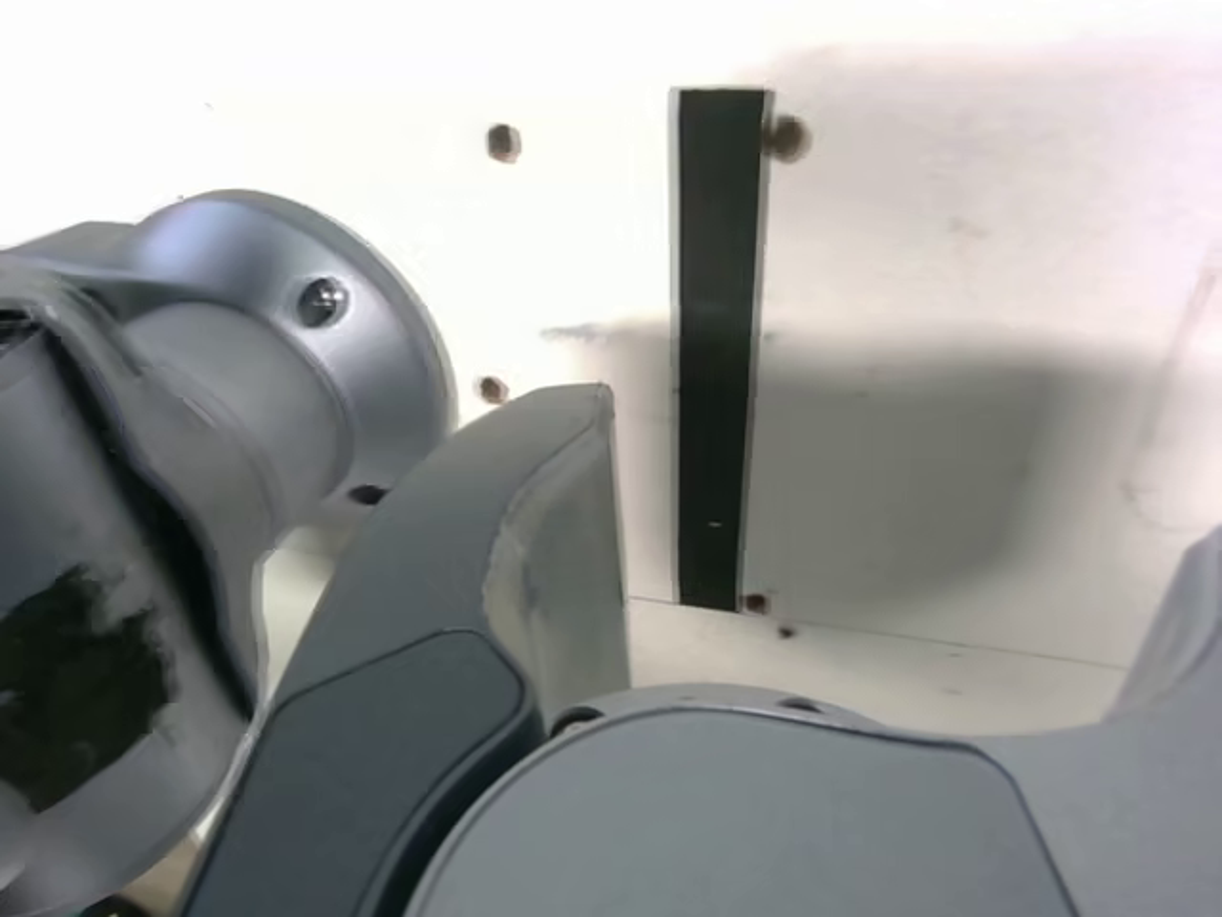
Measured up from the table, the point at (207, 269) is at 2cm.
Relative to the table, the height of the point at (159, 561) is 9cm.
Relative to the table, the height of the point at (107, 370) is 8cm.
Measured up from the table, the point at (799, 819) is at 14cm.
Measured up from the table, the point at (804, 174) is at 0cm.
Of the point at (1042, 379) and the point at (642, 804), the point at (1042, 379) is lower.
